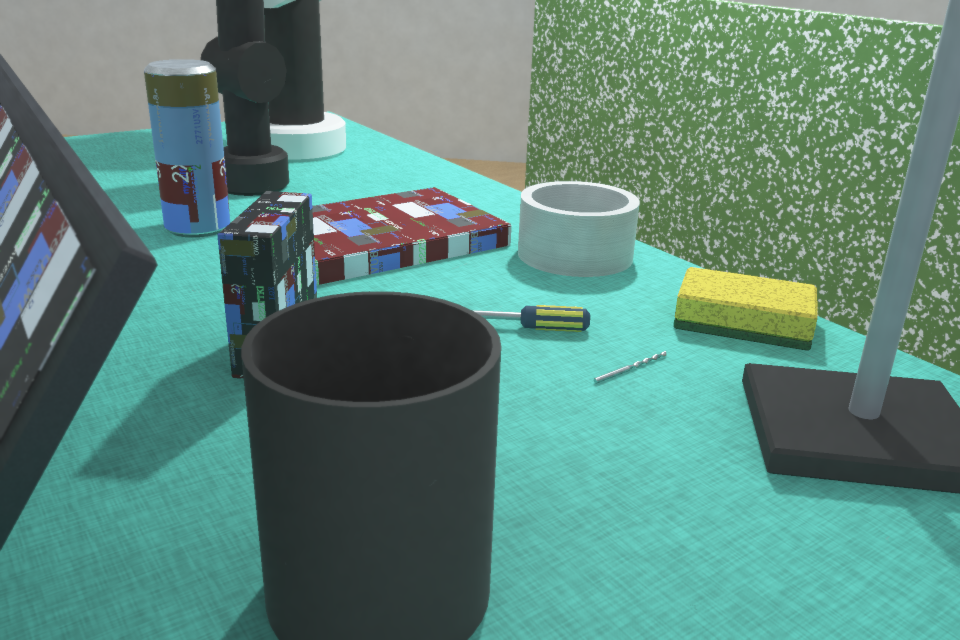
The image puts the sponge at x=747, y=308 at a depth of 54.6 cm.
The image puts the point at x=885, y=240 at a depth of 92.1 cm.
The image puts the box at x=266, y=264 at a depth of 45.7 cm.
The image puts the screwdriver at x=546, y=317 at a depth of 55.2 cm.
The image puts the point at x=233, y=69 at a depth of 75.5 cm.
